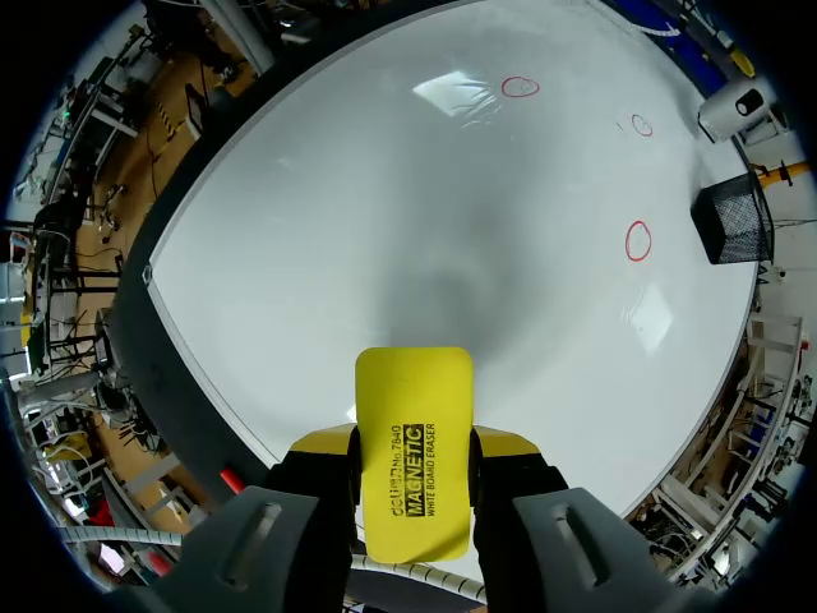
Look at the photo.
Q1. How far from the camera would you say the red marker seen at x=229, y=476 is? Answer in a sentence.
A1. Looking through the camera, the red marker seen at x=229, y=476 is about 182 mm away.

